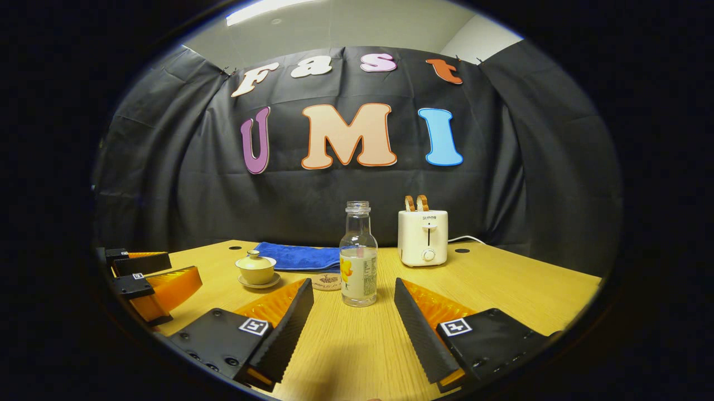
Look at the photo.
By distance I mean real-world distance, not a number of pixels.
<question>The spot at pixel [385, 268] to the spot at pixel [307, 76], how far? Answer in a sentence.</question>
<answer>The distance separating the spot at pixel [385, 268] and the spot at pixel [307, 76] is roughly 1.097 metres.</answer>
<question>Need the closer of the spot at pixel [385, 268] and the spot at pixel [434, 149] to the camera. Answer in a sentence.</question>
<answer>From the camera's viewpoint, the closer of the spot at pixel [385, 268] and the spot at pixel [434, 149] is the spot at pixel [385, 268].</answer>
<question>Are the camera and the spot at pixel [316, 130] separated by more than 0.3 metres?</question>
<answer>Yes</answer>
<question>The spot at pixel [307, 76] is how far from the camera? Answer in a sentence.</question>
<answer>Relative to the camera, the spot at pixel [307, 76] sits at a depth of 0.701 metres.</answer>
<question>how far is the spot at pixel [316, 130] from the spot at pixel [386, 190] in real life
Answer in a sentence.</question>
<answer>The Euclidean distance from the spot at pixel [386, 190] to the spot at pixel [316, 130] measures 0.423 metres.</answer>
<question>Work out how far the spot at pixel [363, 97] is from the camera's viewpoint. Answer in a sentence.</question>
<answer>The depth of the spot at pixel [363, 97] is 0.690 metres.</answer>
<question>How far is the spot at pixel [324, 230] from where the picture was taken? Answer in a sentence.</question>
<answer>Along the camera's viewing axis, the spot at pixel [324, 230] is 0.727 metres out.</answer>
<question>If I'm looking through this camera, how far away is the spot at pixel [386, 190]? Answer in a sentence.</question>
<answer>The distance from the camera to the spot at pixel [386, 190] comes out to 0.701 metres.</answer>
